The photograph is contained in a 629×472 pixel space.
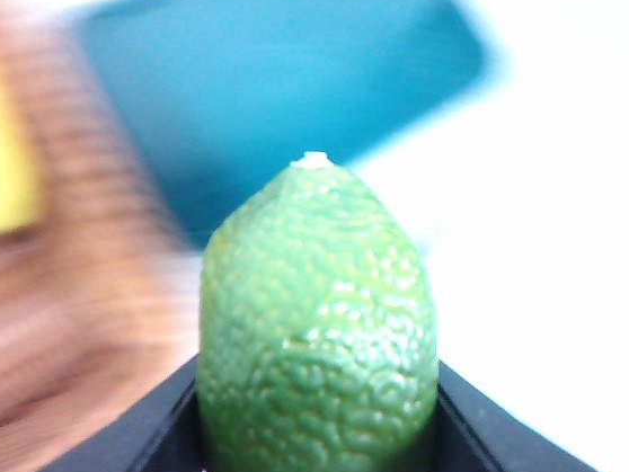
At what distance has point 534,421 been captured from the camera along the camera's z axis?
321 millimetres

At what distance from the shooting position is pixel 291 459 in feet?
0.26

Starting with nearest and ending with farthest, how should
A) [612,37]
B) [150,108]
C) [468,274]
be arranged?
[150,108]
[468,274]
[612,37]

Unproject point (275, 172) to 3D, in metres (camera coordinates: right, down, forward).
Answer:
(-0.023, -0.038, 0.306)

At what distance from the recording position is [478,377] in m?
0.32

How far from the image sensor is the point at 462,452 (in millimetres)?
85

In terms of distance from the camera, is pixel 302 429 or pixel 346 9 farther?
pixel 346 9

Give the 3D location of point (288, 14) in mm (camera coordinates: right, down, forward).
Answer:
(-17, -143, 330)

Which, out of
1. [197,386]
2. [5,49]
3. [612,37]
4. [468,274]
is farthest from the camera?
[612,37]

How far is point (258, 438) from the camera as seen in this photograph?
3.14 inches

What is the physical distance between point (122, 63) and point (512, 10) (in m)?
0.28

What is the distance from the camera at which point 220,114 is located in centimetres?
30.4

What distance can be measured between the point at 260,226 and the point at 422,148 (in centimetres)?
27.2

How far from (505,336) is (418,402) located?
0.27 meters

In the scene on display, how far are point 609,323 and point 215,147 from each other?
0.943ft

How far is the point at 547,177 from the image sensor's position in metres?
0.36

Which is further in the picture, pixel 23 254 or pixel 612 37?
pixel 612 37

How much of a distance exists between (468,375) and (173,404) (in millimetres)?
259

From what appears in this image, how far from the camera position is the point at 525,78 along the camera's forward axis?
0.38 metres

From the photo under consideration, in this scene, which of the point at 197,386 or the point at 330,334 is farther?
the point at 197,386

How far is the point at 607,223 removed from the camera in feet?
1.22

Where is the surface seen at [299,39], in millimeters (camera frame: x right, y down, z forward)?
(-10, -126, 329)

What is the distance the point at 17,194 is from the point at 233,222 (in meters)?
0.18
